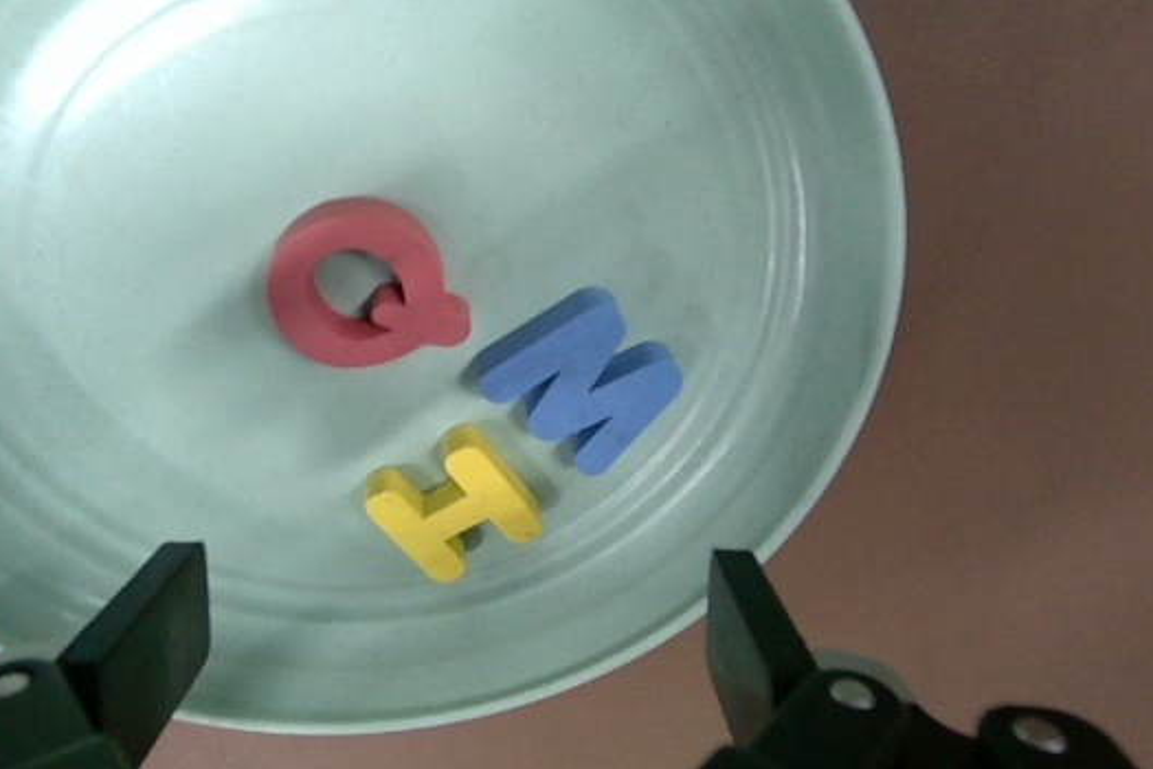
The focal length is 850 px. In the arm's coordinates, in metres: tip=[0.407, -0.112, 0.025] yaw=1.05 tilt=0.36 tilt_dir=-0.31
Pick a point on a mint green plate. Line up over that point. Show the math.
Mint green plate: pixel (769, 23)
Spot straight below the gripper: (458, 514)
Error right in the picture ≈ 0.055 m
Error up in the picture ≈ 0.103 m
Picture right, in the arm's axes = (cos(yaw), sin(yaw)) = (cos(1.05), sin(1.05)) = (0.498, 0.867)
Picture up, in the arm's axes = (-sin(yaw), cos(yaw)) = (-0.867, 0.498)
Move = error right × picture right + error up × picture up = 0.055 × (0.498, 0.867) + 0.103 × (-0.867, 0.498) = (-0.062, 0.099) m
Goal = tip + move = (0.407, -0.112) + (-0.062, 0.099) = (0.345, -0.013) m
Length of the move = √((-0.062)² + 0.099²) = 0.117 m
Lined up before the move (within 0.02 m)? 0.117 ≥ 0.02, so no
